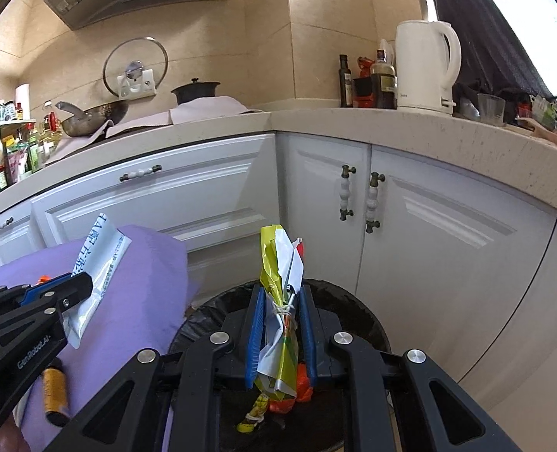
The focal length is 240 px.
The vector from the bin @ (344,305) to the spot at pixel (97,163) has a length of 68.6 cm.
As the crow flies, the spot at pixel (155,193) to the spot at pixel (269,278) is 58.6 cm.
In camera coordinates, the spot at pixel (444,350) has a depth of 31.5 cm.
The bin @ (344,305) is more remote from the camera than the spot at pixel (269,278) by 19.5 cm.
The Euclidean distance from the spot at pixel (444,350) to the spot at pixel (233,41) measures 147.5 cm.
